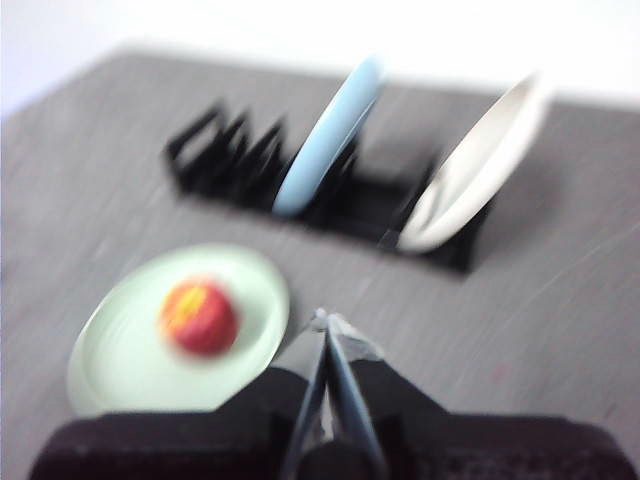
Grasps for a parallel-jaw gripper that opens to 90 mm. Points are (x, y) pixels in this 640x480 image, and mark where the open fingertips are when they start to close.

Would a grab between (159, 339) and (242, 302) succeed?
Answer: Yes

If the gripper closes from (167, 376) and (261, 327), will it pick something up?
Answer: No

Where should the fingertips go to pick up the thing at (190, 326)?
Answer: [[156, 345], [246, 301]]

